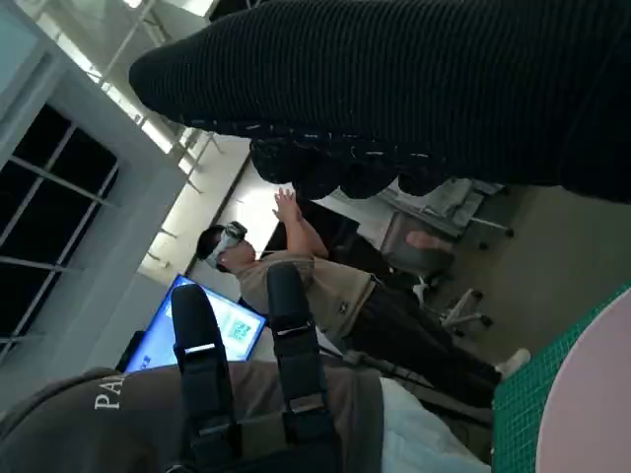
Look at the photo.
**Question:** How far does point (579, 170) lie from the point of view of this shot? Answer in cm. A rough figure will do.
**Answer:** 7 centimetres

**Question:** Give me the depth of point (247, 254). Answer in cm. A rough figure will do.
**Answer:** 150 centimetres

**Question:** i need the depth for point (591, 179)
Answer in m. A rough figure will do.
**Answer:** 0.07 metres

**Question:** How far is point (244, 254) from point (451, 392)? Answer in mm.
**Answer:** 872 millimetres

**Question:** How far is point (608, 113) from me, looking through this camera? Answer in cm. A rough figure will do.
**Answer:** 6 centimetres

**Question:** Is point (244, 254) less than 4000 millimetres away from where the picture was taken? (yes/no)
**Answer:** yes

